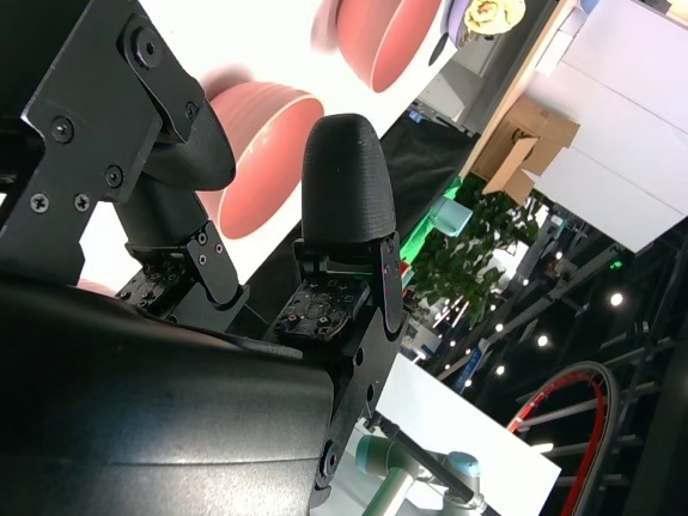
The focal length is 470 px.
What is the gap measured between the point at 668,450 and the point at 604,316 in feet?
5.33

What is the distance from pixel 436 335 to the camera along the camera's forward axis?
4.97 m

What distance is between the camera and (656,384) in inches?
127.57

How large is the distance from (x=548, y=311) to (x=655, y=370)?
4.571 feet

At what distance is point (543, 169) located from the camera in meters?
2.15

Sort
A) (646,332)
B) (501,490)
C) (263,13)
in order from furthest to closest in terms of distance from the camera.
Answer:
(646,332), (501,490), (263,13)

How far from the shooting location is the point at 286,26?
36.0 cm

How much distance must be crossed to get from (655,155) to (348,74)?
6.334 feet

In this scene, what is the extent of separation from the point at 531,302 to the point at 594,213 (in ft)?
8.59

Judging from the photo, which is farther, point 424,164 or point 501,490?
point 501,490

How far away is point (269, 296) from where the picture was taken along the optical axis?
2.973 feet

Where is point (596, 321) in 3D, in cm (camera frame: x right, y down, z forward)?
(229.4, 57.7, 425.2)

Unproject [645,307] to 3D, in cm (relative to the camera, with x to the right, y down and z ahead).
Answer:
(240.7, 39.2, 372.0)

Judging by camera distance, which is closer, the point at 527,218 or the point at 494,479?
the point at 494,479

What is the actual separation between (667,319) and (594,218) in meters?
1.69

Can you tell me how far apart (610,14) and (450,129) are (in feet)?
3.61

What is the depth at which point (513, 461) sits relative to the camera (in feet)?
6.14

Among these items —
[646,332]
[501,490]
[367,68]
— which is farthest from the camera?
[646,332]

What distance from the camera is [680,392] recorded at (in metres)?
2.89

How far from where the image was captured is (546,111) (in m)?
2.08

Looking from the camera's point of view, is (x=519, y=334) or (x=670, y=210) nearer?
(x=670, y=210)

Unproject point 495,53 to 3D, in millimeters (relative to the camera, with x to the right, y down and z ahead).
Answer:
(621, -838, 1911)

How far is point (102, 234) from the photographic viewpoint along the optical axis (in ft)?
1.02
